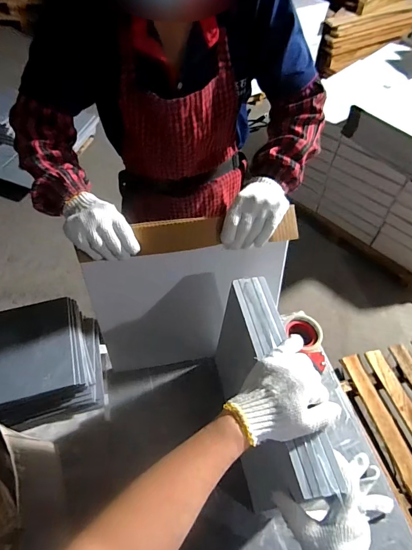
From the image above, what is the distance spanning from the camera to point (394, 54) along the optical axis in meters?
2.143

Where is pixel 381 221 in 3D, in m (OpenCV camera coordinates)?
(0.833, -0.253, 1.713)

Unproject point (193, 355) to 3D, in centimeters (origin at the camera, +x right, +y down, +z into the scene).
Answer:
(-2.8, 18.3, 79.5)

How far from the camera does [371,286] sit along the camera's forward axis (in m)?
1.757

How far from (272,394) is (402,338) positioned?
144.6 centimetres

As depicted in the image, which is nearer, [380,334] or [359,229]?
[380,334]

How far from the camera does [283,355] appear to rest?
1.524 feet

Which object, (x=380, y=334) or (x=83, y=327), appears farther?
(x=380, y=334)

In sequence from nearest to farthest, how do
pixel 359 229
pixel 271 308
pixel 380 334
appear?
pixel 271 308, pixel 380 334, pixel 359 229

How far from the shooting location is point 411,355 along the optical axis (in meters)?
1.491

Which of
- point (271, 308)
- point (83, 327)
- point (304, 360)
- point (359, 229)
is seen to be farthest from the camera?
point (359, 229)

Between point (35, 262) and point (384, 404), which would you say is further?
point (35, 262)

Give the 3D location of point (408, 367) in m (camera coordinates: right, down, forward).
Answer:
(0.816, 0.375, 1.450)

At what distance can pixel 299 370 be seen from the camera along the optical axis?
0.446m

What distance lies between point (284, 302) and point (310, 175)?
668 millimetres

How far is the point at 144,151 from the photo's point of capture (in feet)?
2.364

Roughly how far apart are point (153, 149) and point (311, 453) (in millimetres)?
586

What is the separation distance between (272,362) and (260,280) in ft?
0.515

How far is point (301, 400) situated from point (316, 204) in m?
1.655

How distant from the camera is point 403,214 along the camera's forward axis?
1.627m

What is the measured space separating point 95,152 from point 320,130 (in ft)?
6.274

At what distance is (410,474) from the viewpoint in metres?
1.206

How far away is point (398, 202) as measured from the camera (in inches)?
63.48
